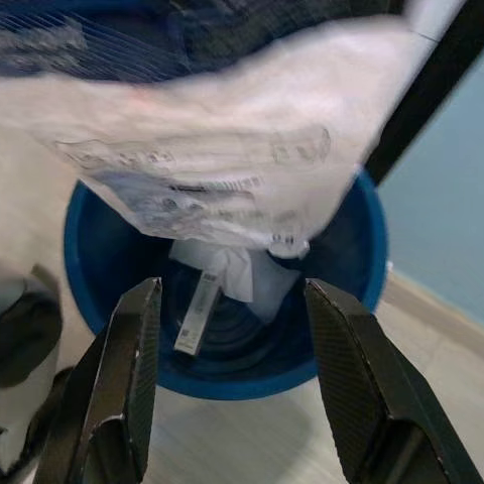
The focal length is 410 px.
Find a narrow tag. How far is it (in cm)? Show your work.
Position in the image: (206, 294)
Opposite edges: (185, 352), (212, 274)
Span in pixels = √((212 - 185)² + (352 - 274)²) = 83 px
True span ≈ 11.8 cm
Depth = focal length × true span / span in pixels = 410 × 11.8 / 83 = 58.3 cm
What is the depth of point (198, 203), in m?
0.32
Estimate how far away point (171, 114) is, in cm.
19.9
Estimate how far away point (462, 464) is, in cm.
6.6
